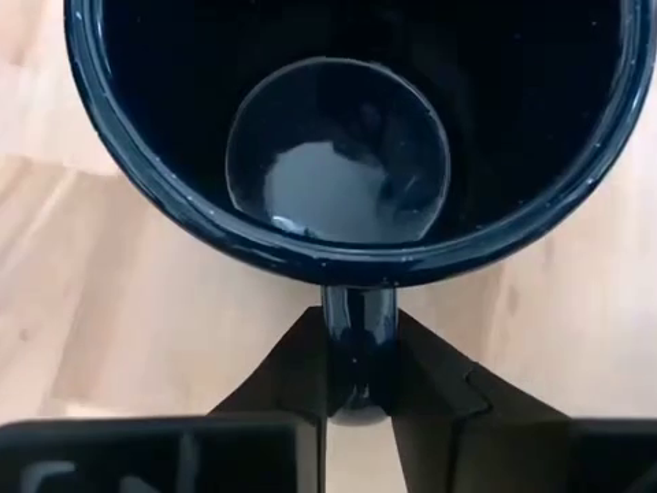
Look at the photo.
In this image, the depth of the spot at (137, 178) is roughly 2.8 in.
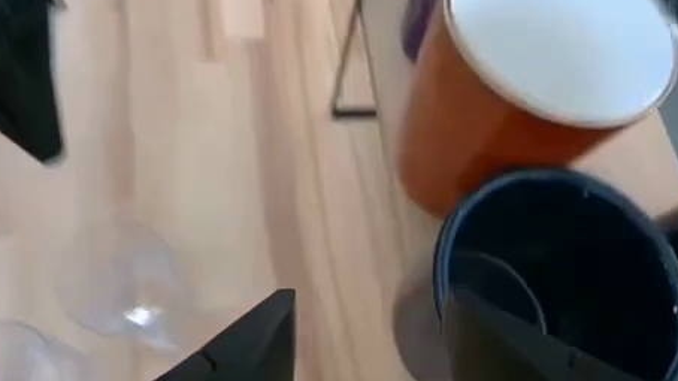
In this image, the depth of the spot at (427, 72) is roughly 8.4 in.
